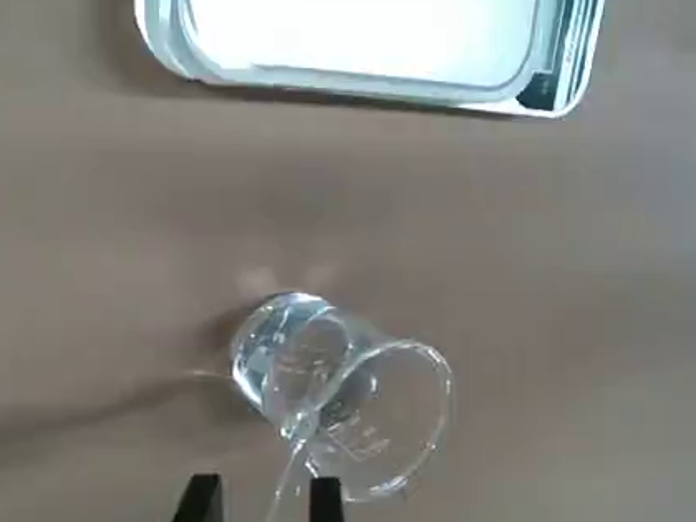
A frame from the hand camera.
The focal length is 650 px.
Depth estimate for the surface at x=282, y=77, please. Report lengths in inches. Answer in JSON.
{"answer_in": 8.1}

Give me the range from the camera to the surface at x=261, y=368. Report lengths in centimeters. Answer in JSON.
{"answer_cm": 24.3}

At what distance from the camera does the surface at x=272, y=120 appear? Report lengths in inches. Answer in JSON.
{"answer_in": 9.6}

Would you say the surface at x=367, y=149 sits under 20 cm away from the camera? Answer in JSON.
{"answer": false}

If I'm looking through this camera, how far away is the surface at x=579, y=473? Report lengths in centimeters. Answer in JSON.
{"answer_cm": 40.7}

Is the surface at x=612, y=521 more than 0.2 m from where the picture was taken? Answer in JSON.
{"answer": true}

